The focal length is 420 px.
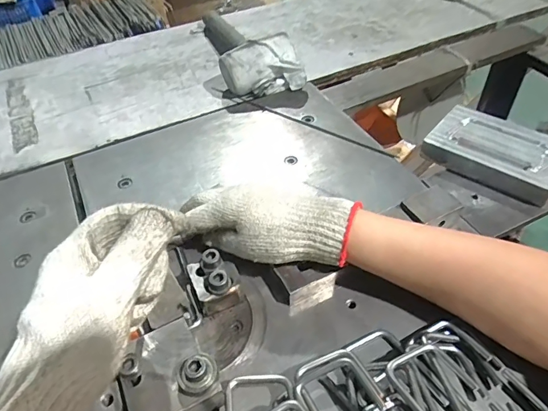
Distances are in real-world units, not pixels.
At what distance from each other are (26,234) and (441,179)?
0.465 m

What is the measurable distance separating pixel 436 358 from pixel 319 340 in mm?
93

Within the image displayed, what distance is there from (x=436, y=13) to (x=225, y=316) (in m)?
0.748

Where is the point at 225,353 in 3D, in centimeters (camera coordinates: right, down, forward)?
(-4.1, 12.5, 35.5)

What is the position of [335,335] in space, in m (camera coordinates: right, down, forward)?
(0.052, 0.110, 0.359)

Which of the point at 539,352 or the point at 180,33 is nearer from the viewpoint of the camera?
the point at 539,352

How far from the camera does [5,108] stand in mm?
641

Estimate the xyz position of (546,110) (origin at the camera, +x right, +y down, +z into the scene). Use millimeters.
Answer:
(542, -190, 833)

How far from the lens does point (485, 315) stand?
1.052 ft

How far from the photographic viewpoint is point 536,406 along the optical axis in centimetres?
30.4

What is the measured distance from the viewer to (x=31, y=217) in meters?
0.477

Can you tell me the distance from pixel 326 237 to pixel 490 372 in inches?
6.39

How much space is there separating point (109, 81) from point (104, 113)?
9.6cm

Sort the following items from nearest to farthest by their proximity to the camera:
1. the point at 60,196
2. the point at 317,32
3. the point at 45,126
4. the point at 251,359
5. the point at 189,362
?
1. the point at 189,362
2. the point at 251,359
3. the point at 60,196
4. the point at 45,126
5. the point at 317,32

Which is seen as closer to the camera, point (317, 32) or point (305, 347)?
point (305, 347)

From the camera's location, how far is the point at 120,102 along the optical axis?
642mm

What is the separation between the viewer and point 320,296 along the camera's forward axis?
0.385 metres

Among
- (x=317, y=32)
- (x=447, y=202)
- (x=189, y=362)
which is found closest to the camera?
(x=189, y=362)

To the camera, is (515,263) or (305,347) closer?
(515,263)

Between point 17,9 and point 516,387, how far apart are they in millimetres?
2647

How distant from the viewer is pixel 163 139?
1.856 ft

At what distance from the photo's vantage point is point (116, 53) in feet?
2.475

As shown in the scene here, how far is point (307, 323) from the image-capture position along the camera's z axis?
369 mm
